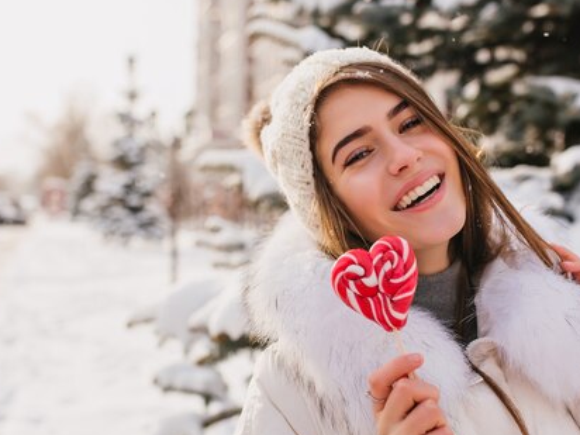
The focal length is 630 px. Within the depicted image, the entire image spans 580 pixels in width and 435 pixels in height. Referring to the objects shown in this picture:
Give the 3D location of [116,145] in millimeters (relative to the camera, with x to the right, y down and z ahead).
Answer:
(-7055, -2912, 25501)

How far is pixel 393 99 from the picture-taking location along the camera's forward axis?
4.70 feet

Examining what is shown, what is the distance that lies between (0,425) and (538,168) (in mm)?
4600

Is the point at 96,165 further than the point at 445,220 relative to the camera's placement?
Yes

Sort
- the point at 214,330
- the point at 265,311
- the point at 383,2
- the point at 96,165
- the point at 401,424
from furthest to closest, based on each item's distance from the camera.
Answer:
the point at 96,165 > the point at 383,2 > the point at 214,330 > the point at 265,311 > the point at 401,424

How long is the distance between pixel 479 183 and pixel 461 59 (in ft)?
7.25

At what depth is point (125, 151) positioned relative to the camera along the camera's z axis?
2525 cm

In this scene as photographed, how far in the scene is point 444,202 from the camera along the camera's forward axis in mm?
1416

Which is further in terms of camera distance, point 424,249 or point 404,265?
point 424,249

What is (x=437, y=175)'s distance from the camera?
144 cm

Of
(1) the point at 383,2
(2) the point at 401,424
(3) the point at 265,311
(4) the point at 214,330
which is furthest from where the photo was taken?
(1) the point at 383,2

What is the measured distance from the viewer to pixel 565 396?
1410 mm

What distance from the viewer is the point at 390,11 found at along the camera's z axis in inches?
123

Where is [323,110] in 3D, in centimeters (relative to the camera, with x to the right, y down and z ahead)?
(8, -24, 146)

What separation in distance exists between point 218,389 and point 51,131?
5966 cm

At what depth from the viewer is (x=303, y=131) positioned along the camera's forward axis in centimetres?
146

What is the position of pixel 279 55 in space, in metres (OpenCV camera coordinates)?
(-0.06, -0.87, 3.44)

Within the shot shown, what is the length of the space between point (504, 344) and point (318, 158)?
0.59 meters

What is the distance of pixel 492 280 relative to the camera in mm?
1568

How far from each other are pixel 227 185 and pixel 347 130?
2.08 metres

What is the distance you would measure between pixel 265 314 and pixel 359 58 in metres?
0.62

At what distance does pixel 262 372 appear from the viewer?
1.41 meters

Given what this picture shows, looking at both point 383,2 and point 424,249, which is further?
point 383,2
